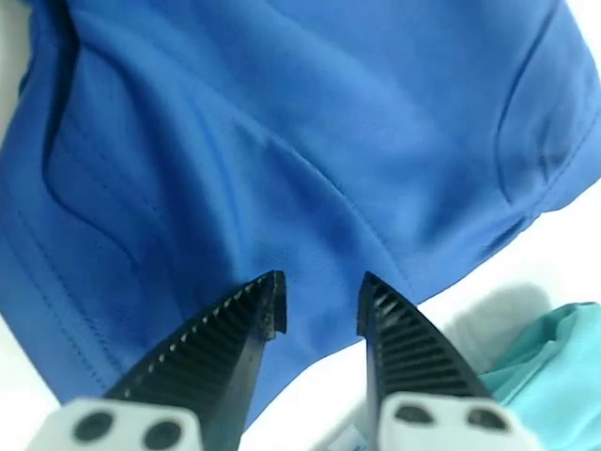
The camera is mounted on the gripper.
In this image, the depth of pixel (114, 210) is roughly 122 millimeters.
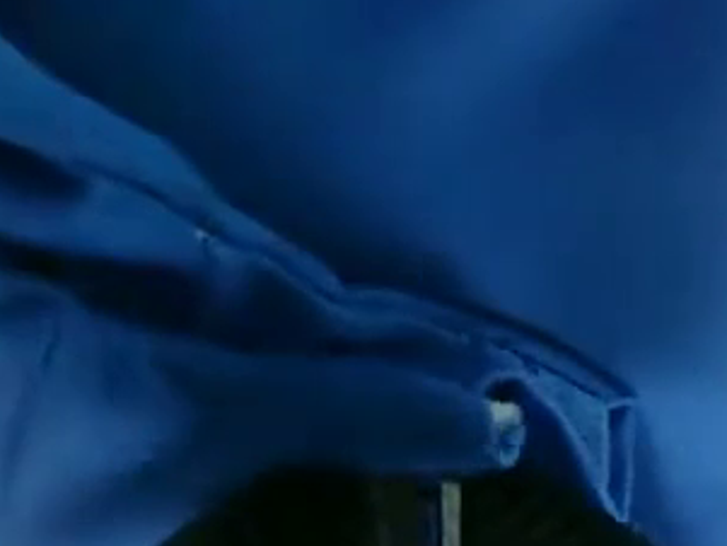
In this image, the depth of pixel (585, 146) is roughly 119 millimeters.
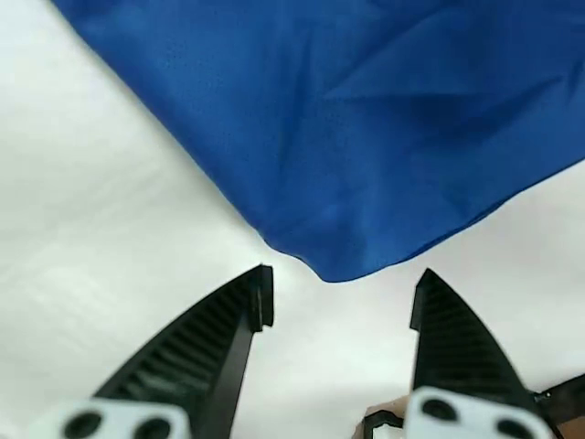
In this image, the depth of pixel (545, 223) is roughly 196 millimeters.
